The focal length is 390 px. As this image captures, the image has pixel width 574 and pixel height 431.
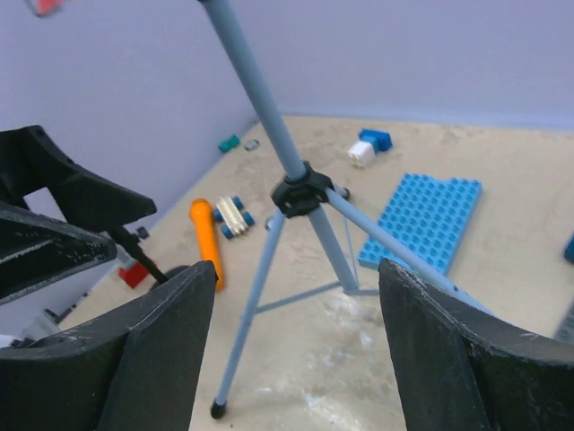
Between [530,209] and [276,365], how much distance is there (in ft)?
1.373

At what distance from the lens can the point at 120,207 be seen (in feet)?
1.082

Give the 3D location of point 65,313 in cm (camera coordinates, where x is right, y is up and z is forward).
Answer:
(-46.3, -20.5, 81.7)

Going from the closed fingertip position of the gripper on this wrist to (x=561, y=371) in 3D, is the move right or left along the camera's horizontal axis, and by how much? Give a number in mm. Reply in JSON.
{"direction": "right", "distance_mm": 30}

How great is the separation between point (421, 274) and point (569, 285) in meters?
0.217

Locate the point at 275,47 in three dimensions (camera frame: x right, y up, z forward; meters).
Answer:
(-0.026, 0.399, 0.928)

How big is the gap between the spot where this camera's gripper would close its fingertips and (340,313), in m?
0.417

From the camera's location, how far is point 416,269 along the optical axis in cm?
38.0

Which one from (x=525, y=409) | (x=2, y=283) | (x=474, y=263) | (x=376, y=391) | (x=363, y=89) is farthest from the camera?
(x=363, y=89)

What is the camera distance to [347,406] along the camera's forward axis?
1.486 ft

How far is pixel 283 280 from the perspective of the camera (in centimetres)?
62.8

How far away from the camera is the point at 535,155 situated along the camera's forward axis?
60.5 centimetres

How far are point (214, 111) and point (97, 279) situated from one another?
0.494 m

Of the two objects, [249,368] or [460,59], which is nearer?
[249,368]

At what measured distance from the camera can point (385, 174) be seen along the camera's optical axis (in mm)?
712

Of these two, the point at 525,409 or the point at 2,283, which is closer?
the point at 525,409

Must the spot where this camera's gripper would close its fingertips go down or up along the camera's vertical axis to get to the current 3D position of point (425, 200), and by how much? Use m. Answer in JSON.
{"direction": "up", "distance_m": 0.051}

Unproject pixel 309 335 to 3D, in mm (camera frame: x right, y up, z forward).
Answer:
(32, -167, 539)

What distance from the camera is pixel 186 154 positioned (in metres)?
0.977

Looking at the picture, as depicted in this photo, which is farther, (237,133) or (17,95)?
(237,133)

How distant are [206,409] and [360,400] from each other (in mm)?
211

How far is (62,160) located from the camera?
12.67 inches

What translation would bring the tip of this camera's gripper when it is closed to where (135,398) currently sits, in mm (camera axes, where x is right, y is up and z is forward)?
(-33, -9, -68)

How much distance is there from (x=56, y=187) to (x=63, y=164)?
20mm

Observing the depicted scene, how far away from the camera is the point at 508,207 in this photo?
1.829 ft

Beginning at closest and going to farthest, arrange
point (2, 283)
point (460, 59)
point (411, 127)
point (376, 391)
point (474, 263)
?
point (2, 283) < point (376, 391) < point (474, 263) < point (460, 59) < point (411, 127)

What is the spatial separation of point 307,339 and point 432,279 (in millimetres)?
226
